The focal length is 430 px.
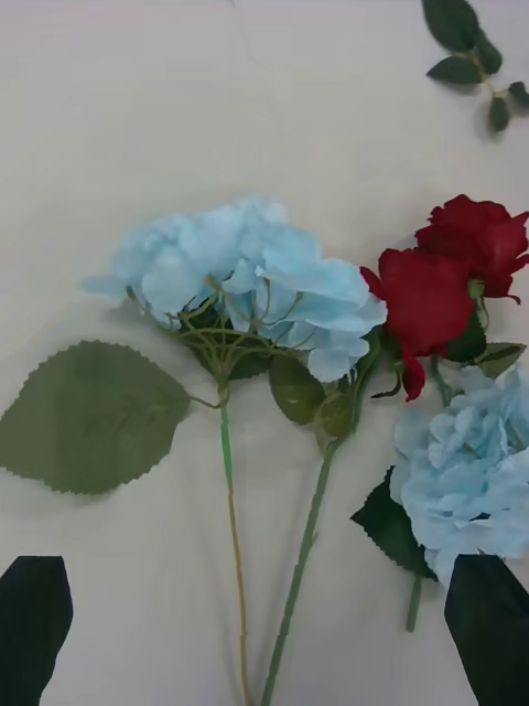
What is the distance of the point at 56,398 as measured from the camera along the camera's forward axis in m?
0.238

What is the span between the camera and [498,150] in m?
0.402

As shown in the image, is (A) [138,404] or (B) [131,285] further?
(A) [138,404]

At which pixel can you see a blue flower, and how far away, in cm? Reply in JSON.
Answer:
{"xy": [248, 281], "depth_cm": 21.5}

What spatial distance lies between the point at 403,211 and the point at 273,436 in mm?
215

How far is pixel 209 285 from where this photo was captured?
21.8cm

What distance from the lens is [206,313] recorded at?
0.794ft

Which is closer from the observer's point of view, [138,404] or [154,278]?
[154,278]

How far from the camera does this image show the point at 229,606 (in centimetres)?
26.2

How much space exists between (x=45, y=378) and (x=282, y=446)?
5.94 inches

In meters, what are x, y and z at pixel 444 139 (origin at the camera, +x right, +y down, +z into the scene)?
(0.164, -0.192, 0.385)

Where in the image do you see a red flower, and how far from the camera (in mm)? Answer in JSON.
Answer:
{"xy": [425, 303], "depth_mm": 267}

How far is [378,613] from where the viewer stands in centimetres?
28.7

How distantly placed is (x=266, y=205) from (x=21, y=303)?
0.158 m

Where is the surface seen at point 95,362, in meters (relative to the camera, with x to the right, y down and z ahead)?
(-0.099, 0.005, 0.256)

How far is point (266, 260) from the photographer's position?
0.217 metres

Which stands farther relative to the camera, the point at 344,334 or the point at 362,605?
the point at 362,605

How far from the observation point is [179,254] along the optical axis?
0.209 meters

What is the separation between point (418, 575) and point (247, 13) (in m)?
0.450
